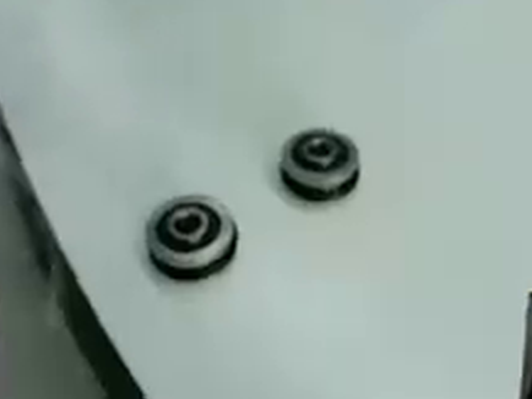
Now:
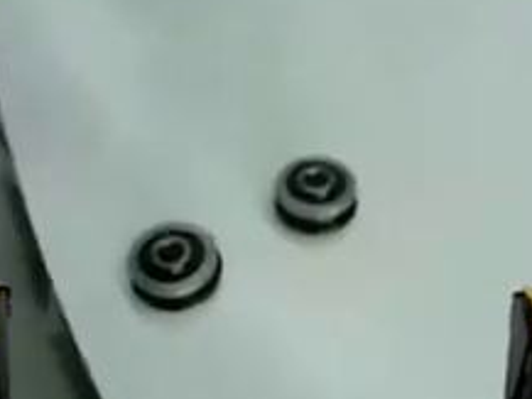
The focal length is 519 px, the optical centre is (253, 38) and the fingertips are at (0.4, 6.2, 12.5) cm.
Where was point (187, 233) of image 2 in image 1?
[202, 205]
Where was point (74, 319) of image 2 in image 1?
[93, 292]
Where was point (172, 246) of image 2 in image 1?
[189, 217]
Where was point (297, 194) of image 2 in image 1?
[302, 164]
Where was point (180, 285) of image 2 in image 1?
[198, 255]
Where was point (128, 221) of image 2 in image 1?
[142, 195]
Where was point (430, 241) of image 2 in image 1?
[432, 204]
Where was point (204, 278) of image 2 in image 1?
[222, 248]
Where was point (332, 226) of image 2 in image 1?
[337, 193]
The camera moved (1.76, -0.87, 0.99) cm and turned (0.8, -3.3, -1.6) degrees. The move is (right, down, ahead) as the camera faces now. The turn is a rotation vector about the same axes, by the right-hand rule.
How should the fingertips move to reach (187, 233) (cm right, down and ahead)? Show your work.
In image 1: (202, 205)
Lens distortion: noticeable, but triangulation still works here
Without the rotation = (202, 205) rotated by (-0.8, 3.3, 1.6) degrees = (227, 211)
Shift in x = 227 − 187 = 40 px
Pixels from centre = 227 − 253 = -26 px
Depth = (focal length × move right − pixels from centre × move ahead) ÷ shift = (519 × 1.76 − (-26) × 0.99) ÷ 40 = (913.44 − (-25.74)) ÷ 40 = 939.18 ÷ 40 = 23.5 cm
Right of the camera ≈ -3.2 cm
Down from the camera ≈ 9.4 cm
From the fingertips = (right, down, depth) − fingertips = (-3.2, 9.4, 23.5) − (0.4, 6.2, 12.5) = (-3.6, 3.2, 11.0) cm
Would closing now pinch that exact spot? no
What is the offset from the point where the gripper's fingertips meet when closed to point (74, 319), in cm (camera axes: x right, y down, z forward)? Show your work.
In image 1: (93, 292)
Lens distortion: too large to triangulate
Depth by eye ≈ 20.6 cm
Right of the camera ≈ -8.3 cm
Down from the camera ≈ 13.1 cm
From the fingertips = (right, down, depth) − fingertips = (-8.3, 13.1, 20.6) − (0.4, 6.2, 12.5) = (-8.7, 6.9, 8.1) cm
Would closing now pinch that exact spot? no
